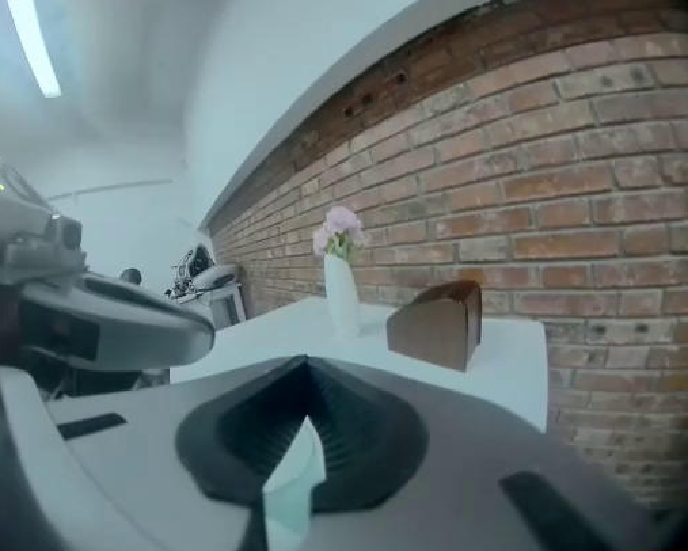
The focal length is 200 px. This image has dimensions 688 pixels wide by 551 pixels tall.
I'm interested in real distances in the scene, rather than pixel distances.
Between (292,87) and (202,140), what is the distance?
4.268ft

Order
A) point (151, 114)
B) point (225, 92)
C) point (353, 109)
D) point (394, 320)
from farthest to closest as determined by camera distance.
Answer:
point (151, 114) > point (225, 92) > point (353, 109) > point (394, 320)

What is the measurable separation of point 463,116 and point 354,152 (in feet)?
1.06

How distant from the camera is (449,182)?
431 millimetres

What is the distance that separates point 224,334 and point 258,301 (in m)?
0.84

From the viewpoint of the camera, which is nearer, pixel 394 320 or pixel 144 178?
pixel 394 320

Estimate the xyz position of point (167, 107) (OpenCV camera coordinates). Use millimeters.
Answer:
(-2174, -2125, 1520)

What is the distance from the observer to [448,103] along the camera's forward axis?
36.5 cm

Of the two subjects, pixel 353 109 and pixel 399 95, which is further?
pixel 353 109

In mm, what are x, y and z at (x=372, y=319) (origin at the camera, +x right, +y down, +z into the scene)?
(81, 124, 578)

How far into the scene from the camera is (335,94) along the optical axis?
537 mm

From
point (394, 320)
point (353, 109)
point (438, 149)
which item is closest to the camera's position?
point (394, 320)

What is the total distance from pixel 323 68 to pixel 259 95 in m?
0.37

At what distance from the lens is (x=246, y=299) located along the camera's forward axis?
5.226 feet

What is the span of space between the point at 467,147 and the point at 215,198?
1.47 meters

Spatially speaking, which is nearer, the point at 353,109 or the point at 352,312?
the point at 352,312

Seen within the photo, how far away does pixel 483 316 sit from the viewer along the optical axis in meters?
0.45

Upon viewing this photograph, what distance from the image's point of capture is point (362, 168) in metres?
0.58

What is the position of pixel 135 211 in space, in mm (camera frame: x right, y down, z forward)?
(-2323, -696, 1532)

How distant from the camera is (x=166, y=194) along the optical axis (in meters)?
1.77

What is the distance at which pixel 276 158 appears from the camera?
845 mm

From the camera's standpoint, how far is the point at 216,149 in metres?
1.01

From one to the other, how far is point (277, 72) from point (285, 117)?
0.17 m
